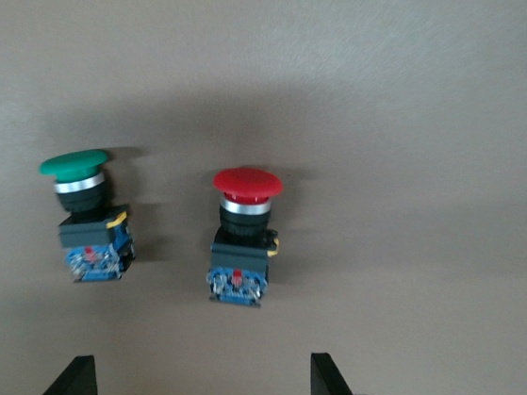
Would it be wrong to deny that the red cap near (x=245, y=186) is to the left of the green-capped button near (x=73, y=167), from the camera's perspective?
No.

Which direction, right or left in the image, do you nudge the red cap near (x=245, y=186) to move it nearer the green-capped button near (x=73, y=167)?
Left.

